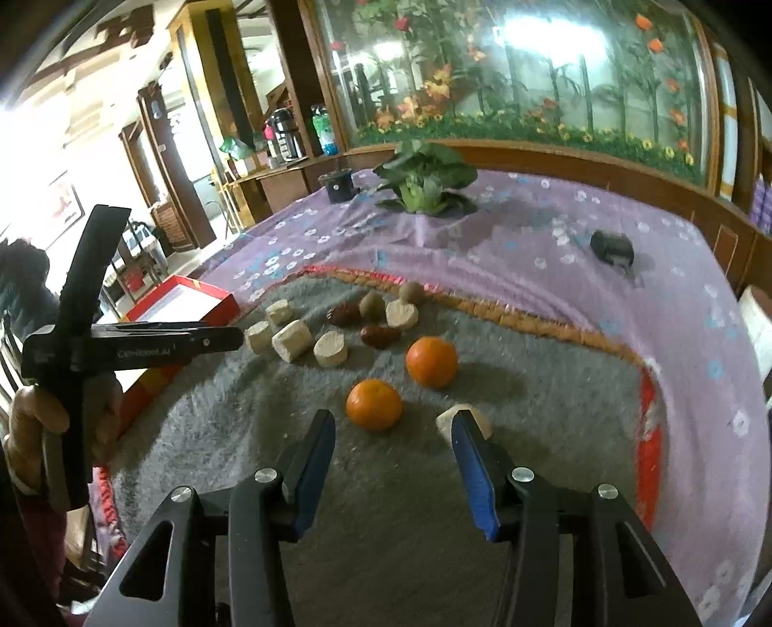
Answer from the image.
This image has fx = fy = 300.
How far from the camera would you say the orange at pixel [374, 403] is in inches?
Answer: About 6.8 inches
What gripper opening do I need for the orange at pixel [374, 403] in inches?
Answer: About 1.4 inches
